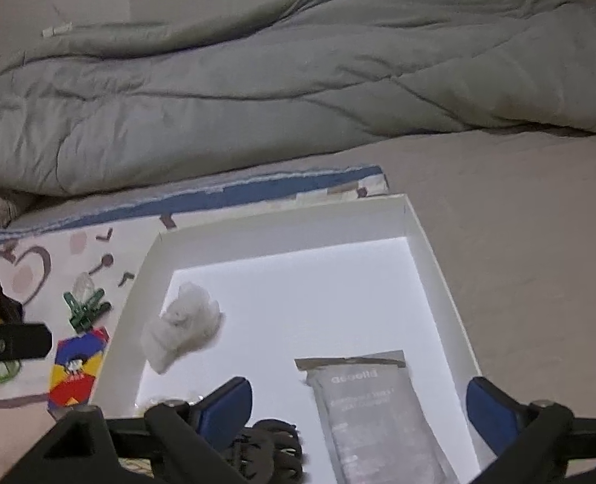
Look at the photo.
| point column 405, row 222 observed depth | 40.2 centimetres |
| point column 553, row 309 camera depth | 32.4 centimetres |
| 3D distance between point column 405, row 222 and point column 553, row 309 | 17.2 centimetres |
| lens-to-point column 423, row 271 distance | 35.1 centimetres |
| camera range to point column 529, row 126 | 66.9 centimetres |
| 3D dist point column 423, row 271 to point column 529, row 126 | 52.0 centimetres |
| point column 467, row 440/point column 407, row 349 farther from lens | point column 407, row 349 |
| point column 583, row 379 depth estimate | 25.8 centimetres |
